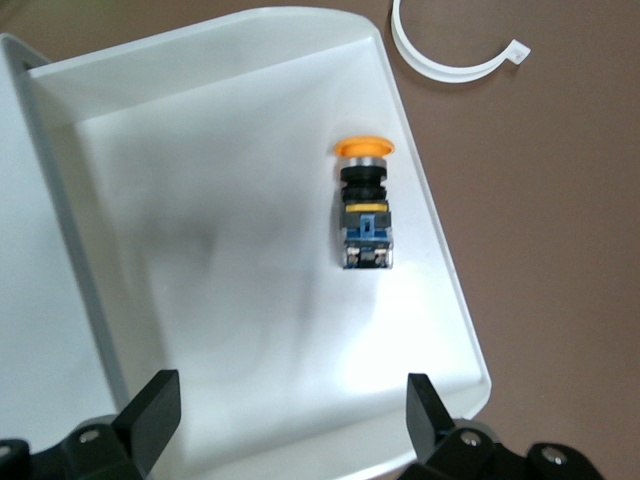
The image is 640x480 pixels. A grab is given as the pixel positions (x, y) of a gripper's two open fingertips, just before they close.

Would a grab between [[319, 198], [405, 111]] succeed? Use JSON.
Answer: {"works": false, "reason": "slips"}

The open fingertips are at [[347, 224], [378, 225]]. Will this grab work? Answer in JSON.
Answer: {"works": false, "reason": "too_narrow"}

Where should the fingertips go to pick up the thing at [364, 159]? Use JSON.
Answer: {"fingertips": [[322, 205], [399, 205]]}

